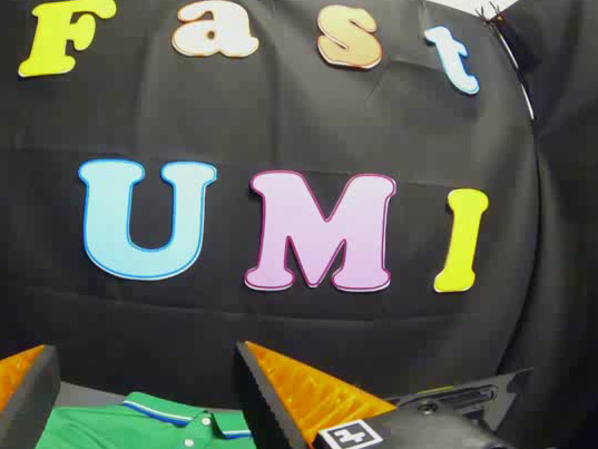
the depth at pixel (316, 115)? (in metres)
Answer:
Measured from the camera, pixel (316, 115) is 0.991 metres away.
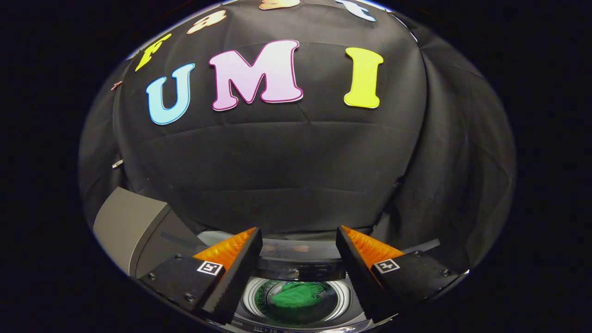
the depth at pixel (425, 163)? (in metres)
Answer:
Measured from the camera, pixel (425, 163) is 0.533 metres away.
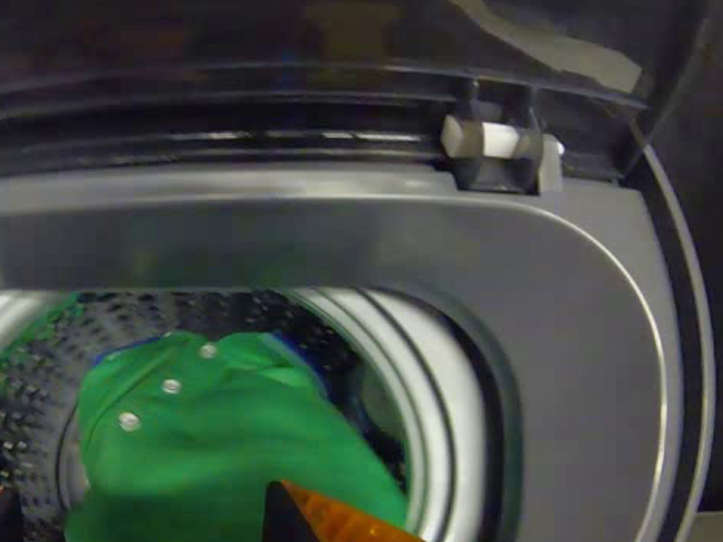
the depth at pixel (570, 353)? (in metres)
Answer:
Measured from the camera, pixel (570, 353) is 0.150 metres away.
